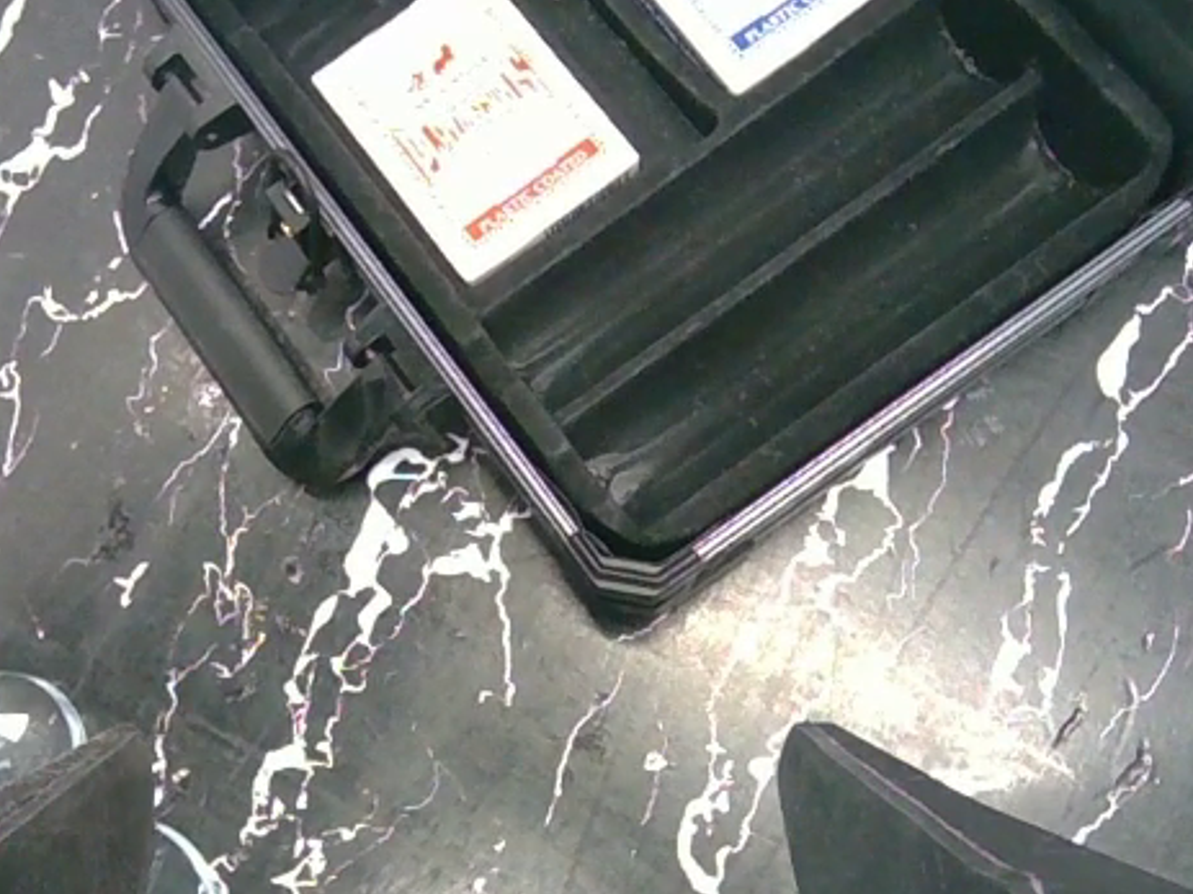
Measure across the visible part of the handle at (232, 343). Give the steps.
Physical size ≈ 12.5 cm
Edge pixels: (142, 135), (291, 478)
Size in the image = sqrt((291 - 142)^2 + (478 - 135)^2) = 374 px
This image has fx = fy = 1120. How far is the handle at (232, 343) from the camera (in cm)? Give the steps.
Distance = focal length * physical size / size in the image = 1120 * 12.5 / 374 = 37.4 cm
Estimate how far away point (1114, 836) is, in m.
0.321
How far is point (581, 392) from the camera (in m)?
0.341
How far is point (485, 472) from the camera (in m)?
0.365
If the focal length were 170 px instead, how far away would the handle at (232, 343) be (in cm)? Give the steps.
Distance = focal length * physical size / size in the image = 170 * 12.5 / 374 = 5.7 cm
